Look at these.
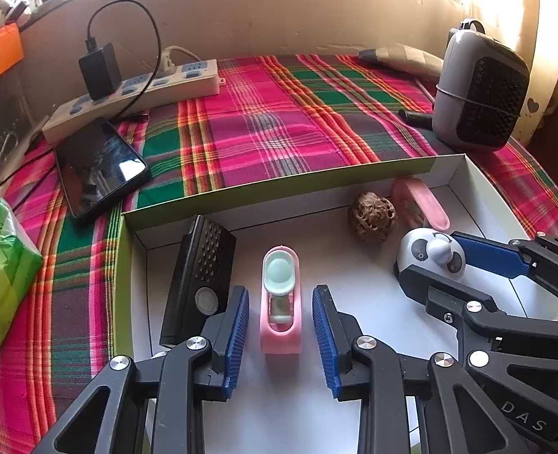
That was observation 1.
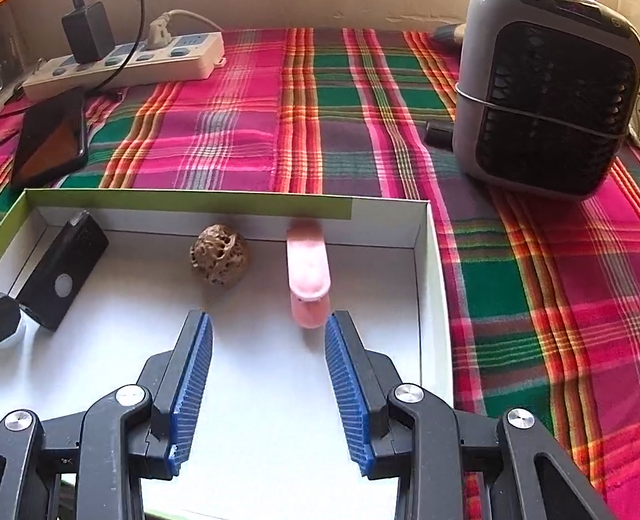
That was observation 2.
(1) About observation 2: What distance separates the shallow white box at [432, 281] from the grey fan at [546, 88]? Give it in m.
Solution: 0.127 m.
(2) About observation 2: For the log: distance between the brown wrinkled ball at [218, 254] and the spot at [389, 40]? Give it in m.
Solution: 0.361 m.
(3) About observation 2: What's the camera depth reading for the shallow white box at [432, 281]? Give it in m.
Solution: 0.162 m.
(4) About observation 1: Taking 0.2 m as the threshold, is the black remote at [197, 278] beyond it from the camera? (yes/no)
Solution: No.
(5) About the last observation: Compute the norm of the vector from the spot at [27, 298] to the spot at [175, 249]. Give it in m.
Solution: 0.088 m.
